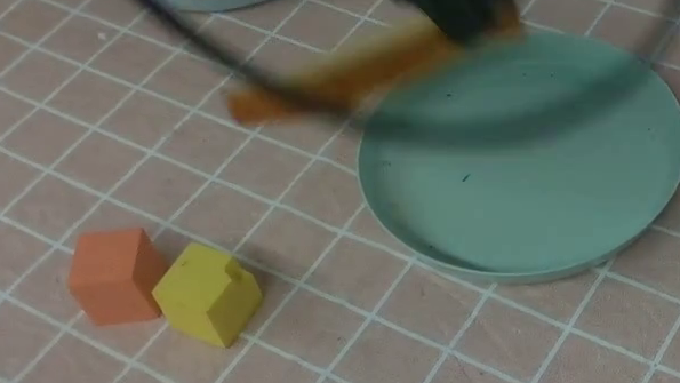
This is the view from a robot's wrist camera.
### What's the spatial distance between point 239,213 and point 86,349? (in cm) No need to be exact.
Point 86,349 lies at a distance from point 239,213 of about 11 centimeters.

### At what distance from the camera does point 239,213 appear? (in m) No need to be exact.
From the lens, point 239,213 is about 0.62 meters away.

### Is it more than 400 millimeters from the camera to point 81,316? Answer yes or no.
yes

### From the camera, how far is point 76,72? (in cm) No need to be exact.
Point 76,72 appears at a camera distance of 74 centimeters.

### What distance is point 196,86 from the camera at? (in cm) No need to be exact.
The camera sees point 196,86 at a depth of 70 centimeters.

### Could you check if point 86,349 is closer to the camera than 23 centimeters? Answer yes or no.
no

